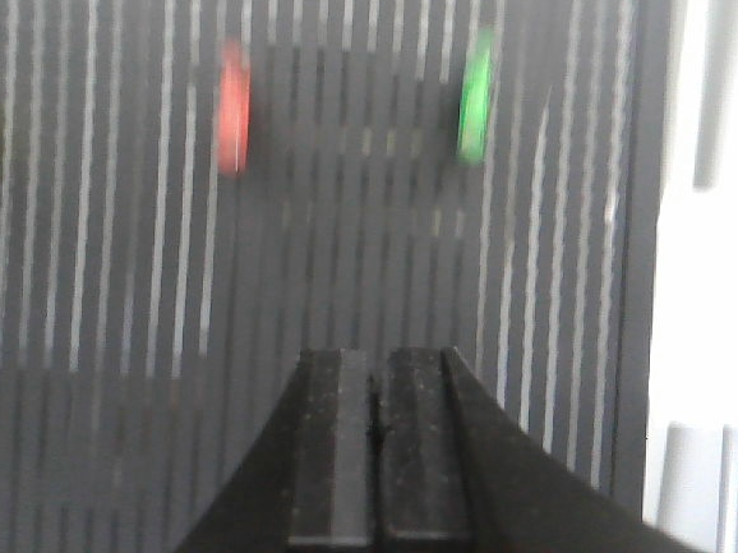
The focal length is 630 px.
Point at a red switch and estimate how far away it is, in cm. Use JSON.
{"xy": [233, 107], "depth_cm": 38.8}
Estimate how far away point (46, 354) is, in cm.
40.5
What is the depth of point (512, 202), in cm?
41.5
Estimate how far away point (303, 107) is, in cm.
41.2
